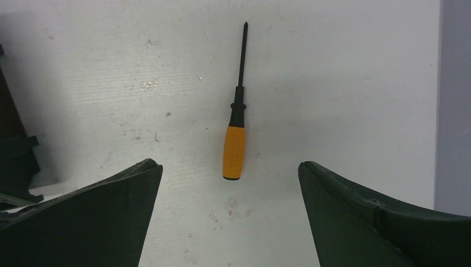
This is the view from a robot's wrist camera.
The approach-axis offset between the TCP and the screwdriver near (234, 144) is 0.067 meters.
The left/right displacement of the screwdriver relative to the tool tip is 0.004 meters right.
